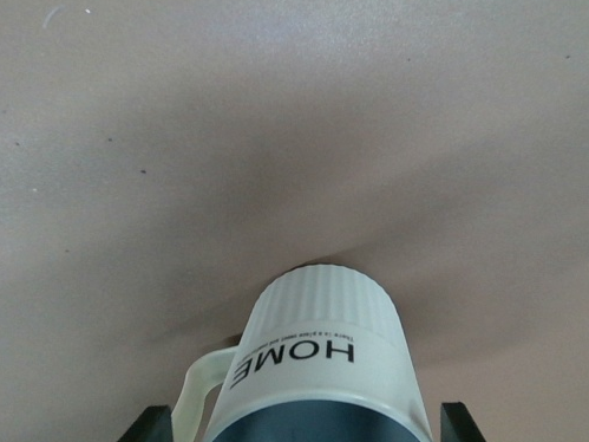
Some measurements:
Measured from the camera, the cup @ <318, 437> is two hundred five millimetres away.
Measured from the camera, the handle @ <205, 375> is two hundred twenty-nine millimetres away.
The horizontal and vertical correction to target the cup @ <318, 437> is two millimetres to the right and thirty-two millimetres down.
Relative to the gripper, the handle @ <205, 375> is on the left.
